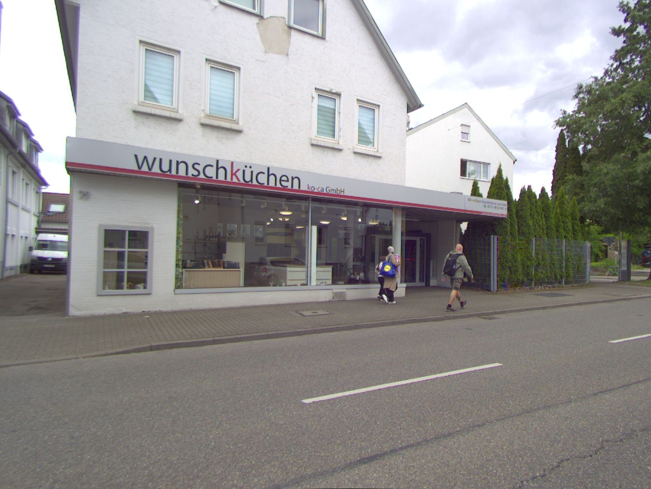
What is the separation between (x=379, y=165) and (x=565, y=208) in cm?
1136

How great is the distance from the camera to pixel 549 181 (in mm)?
26001

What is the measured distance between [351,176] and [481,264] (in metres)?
7.52

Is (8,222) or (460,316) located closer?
(460,316)

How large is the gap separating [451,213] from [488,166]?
19.3m

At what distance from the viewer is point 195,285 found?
33.2 ft

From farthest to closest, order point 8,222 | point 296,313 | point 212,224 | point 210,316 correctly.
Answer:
1. point 8,222
2. point 212,224
3. point 296,313
4. point 210,316

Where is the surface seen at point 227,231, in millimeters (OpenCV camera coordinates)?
(-3206, -414, 13418)

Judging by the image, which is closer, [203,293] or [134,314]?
[134,314]

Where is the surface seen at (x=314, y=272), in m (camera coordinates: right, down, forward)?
(-0.35, 0.88, 13.40)

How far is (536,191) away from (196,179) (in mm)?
15028

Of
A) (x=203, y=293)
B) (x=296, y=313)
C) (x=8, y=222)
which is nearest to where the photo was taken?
(x=296, y=313)

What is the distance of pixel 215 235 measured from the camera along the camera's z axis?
14.4 metres

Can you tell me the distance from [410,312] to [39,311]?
829 cm

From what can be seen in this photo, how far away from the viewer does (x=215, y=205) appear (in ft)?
50.3

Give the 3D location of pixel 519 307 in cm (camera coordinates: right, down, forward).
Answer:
(569, 178, 1137)

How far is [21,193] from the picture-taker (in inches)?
1042

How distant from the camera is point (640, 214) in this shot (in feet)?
72.2

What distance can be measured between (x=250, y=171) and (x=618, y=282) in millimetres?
20061

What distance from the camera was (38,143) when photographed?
30844 mm

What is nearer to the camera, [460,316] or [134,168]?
[134,168]

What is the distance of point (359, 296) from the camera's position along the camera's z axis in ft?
39.8

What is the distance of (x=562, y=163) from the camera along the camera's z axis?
25.4 m
